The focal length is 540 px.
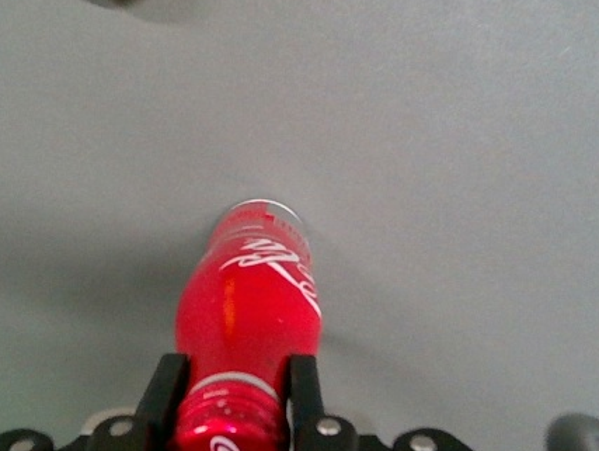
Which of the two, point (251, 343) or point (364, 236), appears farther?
point (364, 236)

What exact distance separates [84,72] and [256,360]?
0.20 m

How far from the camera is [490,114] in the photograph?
0.936ft

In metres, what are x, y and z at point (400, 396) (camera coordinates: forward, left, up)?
(0.318, -0.057, -0.098)

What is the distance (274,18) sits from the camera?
268 millimetres

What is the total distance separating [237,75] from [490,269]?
6.76 inches

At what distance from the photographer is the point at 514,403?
1.059ft

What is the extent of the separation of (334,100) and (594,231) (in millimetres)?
158

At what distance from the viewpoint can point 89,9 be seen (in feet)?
0.86

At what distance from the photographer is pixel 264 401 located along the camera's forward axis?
11.9 centimetres

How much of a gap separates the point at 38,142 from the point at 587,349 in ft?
1.06

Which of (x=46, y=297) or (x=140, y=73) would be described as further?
(x=46, y=297)

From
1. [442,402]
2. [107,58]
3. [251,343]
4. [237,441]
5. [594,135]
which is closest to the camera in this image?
[237,441]

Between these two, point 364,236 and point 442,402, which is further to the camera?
point 442,402

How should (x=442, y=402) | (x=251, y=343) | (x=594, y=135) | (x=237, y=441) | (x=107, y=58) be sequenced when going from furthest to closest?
(x=442, y=402)
(x=594, y=135)
(x=107, y=58)
(x=251, y=343)
(x=237, y=441)

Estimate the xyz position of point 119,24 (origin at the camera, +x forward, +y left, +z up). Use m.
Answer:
(0.264, 0.091, 0.102)

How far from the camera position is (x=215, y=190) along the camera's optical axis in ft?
0.94

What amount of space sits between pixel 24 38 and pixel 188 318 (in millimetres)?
193

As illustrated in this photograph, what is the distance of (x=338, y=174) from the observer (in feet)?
0.94

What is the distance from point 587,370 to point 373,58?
214 mm

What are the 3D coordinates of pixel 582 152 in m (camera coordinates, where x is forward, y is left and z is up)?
(0.292, -0.149, 0.039)

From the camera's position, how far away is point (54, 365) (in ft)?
0.99

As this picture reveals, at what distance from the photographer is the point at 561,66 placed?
28.2 cm
